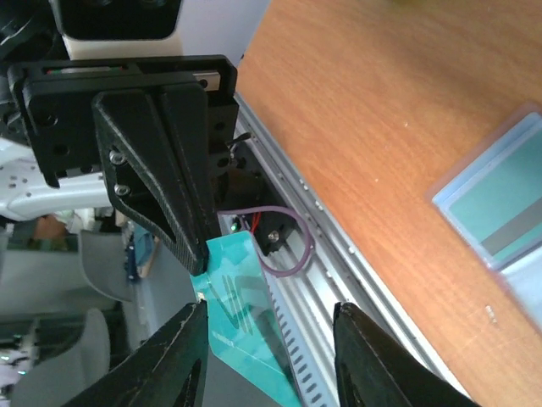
Say how much deeper point x=132, y=119 sits than point x=251, y=270. (Unit: cm) Answer in JSON.
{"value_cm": 2.4}

Estimate the distance between the camera and point x=138, y=309. (Unit: cm) Answer in JSON.
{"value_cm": 83.1}

Tell me whether point x=19, y=332 is closer to the camera than point x=450, y=262. Answer in JSON.
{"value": false}

Estimate the camera's range to point x=463, y=366. (Unit: cm) Answer in JSON.
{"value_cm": 25.8}

depth from camera for point x=443, y=335
(Unit: cm) Answer in JSON.
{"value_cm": 27.3}

Estimate the true distance between point x=443, y=335 and point x=450, y=262. (Unit: cm) Answer in JSON.
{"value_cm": 6.1}

Estimate, in the real 3D scene, the distance from point x=132, y=119 to point x=463, y=366. (Unit: cm) Answer in JSON.
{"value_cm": 29.2}

